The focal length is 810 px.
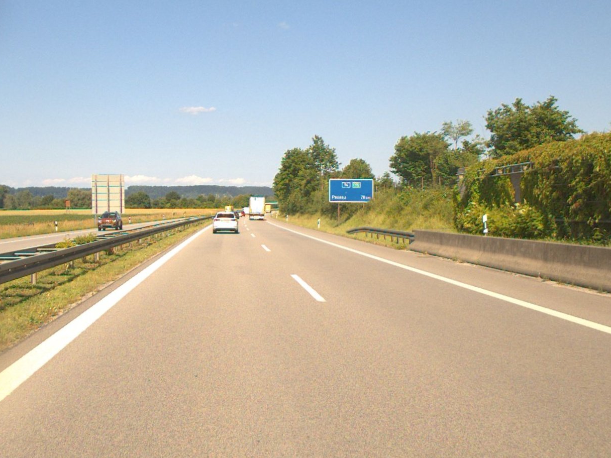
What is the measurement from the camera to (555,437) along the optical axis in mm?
5773

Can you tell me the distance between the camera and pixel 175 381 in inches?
285

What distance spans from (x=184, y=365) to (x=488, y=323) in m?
5.19

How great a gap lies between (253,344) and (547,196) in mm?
18133

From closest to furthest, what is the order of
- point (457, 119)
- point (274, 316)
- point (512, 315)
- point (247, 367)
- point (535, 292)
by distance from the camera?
1. point (247, 367)
2. point (274, 316)
3. point (512, 315)
4. point (535, 292)
5. point (457, 119)

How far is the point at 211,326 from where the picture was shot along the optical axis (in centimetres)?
1070

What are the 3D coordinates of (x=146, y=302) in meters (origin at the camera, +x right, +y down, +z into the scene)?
(-2.64, 1.16, 13.37)

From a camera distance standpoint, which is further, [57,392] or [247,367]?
[247,367]

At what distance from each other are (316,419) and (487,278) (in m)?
14.5

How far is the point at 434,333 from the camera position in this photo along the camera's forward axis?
1042 centimetres

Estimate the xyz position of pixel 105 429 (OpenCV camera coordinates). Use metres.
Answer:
(-1.38, 1.33, 5.56)

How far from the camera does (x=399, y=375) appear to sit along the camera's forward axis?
7.77 m

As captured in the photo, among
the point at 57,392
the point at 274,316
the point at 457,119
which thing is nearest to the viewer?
the point at 57,392

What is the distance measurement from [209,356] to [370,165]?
72.8 meters

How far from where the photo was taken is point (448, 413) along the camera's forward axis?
639cm

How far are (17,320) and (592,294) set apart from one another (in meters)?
11.3

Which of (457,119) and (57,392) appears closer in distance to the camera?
(57,392)

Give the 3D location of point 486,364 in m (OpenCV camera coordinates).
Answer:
(1.84, 1.31, 8.47)

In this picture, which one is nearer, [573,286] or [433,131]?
[573,286]

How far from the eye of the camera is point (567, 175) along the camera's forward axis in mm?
23636

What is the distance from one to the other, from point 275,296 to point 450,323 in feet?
12.7

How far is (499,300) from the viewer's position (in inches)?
586

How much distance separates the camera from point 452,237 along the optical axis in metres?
29.8
